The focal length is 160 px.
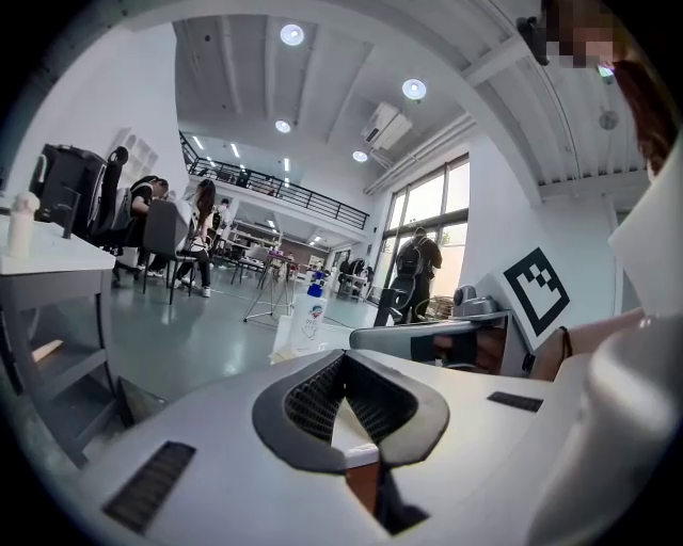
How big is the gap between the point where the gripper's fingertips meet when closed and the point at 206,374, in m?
0.963

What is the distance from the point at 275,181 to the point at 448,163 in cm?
631.8

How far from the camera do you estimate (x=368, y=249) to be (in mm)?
6047

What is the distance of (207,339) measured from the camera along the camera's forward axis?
842 mm

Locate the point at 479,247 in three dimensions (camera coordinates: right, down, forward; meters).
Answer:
(2.271, -0.377, 2.204)

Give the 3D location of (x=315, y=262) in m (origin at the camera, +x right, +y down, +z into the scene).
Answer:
(-1.317, -0.369, 7.632)

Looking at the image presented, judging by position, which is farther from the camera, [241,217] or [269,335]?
[241,217]

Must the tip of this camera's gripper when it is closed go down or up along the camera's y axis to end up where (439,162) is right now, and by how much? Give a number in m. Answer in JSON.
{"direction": "up", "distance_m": 3.082}

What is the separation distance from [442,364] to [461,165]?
498.8 cm

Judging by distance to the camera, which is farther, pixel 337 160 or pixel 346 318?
pixel 337 160

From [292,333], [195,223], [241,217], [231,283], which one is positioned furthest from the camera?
[241,217]

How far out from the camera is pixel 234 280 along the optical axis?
2620mm

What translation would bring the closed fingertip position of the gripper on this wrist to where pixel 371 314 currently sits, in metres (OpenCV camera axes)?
(0.658, 0.951, 3.506)

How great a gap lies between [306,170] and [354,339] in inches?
283.73

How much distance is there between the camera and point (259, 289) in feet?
8.865

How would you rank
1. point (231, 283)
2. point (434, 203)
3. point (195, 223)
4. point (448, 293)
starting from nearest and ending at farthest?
point (195, 223) → point (231, 283) → point (448, 293) → point (434, 203)

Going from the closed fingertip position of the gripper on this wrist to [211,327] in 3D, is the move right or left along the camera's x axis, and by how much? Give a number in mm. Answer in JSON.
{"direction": "left", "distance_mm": 1000}

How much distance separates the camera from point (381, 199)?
20.153ft

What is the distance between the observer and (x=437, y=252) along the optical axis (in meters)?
1.919

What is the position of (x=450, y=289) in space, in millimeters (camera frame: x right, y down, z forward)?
(2141, 378, 2853)

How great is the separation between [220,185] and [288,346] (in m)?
7.052

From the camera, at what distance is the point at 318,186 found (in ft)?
20.034

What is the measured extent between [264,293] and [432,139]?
5.290 metres

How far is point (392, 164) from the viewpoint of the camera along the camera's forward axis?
5115mm

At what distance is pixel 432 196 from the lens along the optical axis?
12.912ft

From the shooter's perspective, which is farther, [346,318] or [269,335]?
[346,318]

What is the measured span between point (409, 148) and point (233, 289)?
20.220 feet
